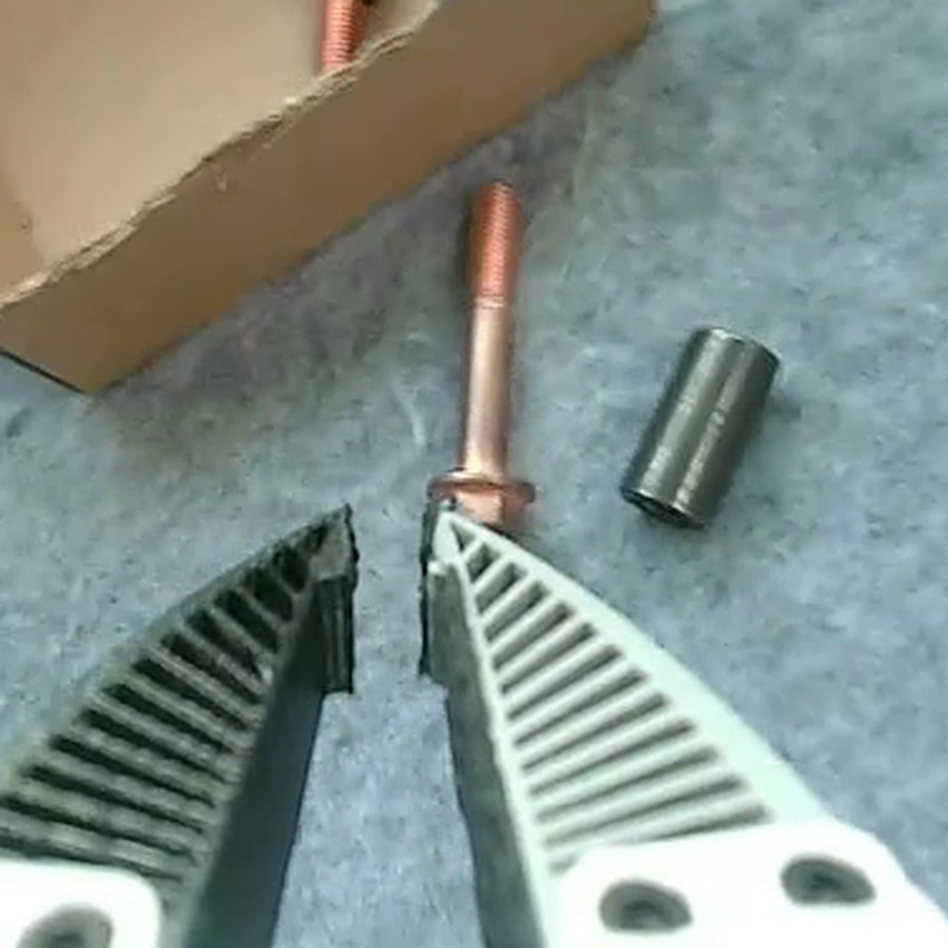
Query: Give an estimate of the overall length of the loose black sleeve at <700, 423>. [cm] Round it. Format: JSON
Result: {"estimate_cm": 3}
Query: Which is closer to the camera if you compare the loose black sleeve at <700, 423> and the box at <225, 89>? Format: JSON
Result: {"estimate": "loose black sleeve"}
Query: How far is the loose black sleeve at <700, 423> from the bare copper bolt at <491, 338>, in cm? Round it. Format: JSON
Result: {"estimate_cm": 4}
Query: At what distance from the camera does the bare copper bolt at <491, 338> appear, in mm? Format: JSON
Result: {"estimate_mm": 220}
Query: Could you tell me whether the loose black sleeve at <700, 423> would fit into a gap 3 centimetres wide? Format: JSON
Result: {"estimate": true}
